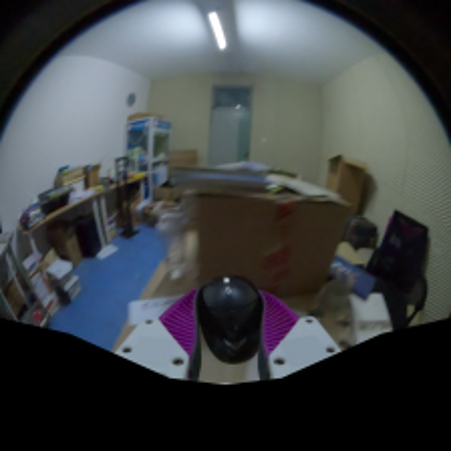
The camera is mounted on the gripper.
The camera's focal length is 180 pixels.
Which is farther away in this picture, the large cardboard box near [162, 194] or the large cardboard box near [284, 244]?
the large cardboard box near [162, 194]
